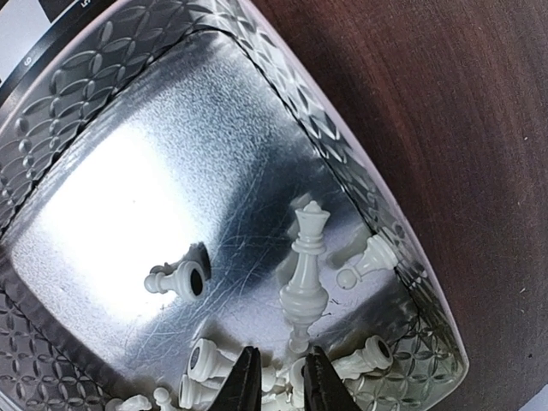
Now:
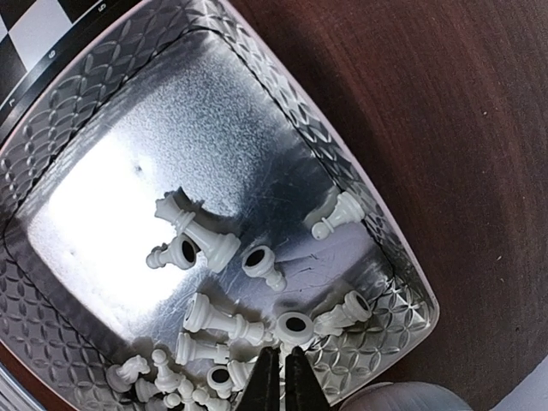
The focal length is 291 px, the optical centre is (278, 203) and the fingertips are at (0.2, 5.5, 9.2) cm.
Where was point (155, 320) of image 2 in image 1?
[156, 359]
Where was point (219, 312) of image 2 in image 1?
[227, 359]
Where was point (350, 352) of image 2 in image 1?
[367, 398]
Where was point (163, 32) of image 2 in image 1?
[160, 33]
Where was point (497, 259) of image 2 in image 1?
[520, 292]
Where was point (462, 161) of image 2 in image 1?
[500, 192]
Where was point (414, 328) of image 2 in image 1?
[439, 380]
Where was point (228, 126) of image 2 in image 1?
[241, 153]
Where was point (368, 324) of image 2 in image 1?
[388, 370]
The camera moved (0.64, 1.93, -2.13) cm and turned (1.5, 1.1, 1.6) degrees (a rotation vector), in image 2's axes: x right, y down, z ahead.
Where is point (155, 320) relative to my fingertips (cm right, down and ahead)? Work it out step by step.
In image 1: (156, 359)
Lens distortion: too large to triangulate
Depth ≈ 13.9 cm
Right of the camera ≈ -6.7 cm
Down from the camera ≈ 6.3 cm
From the fingertips = (right, down, depth) − fingertips = (-6.7, 6.3, 13.9) − (0.2, 5.5, 9.2) = (-6.9, 0.8, 4.7) cm
Between the fingers? no
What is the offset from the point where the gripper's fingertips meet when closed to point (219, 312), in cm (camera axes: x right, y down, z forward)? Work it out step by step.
In image 1: (227, 359)
Lens distortion: too large to triangulate
Depth ≈ 13.4 cm
Right of the camera ≈ -2.9 cm
Down from the camera ≈ 5.3 cm
From the fingertips = (right, down, depth) − fingertips = (-2.9, 5.3, 13.4) − (0.2, 5.5, 9.2) = (-3.1, -0.2, 4.2) cm
Between the fingers? no
